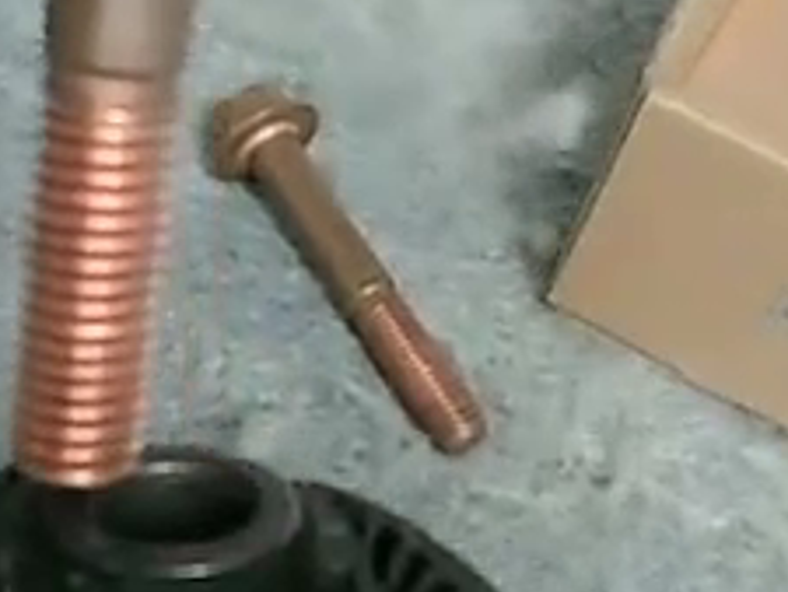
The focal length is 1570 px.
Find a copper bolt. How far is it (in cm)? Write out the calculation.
Pixel: (264, 127)
Endpoints: (229, 98), (482, 413)
Apparent size = √((482 − 229)² + (413 − 98)²) = 404 px
Physical size ≈ 7.1 cm
Distance from the camera = focal length × physical size / apparent size = 1570 × 7.1 / 404 = 27.6 cm
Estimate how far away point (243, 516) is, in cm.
11.8
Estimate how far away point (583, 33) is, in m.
0.337
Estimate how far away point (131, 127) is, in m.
0.103
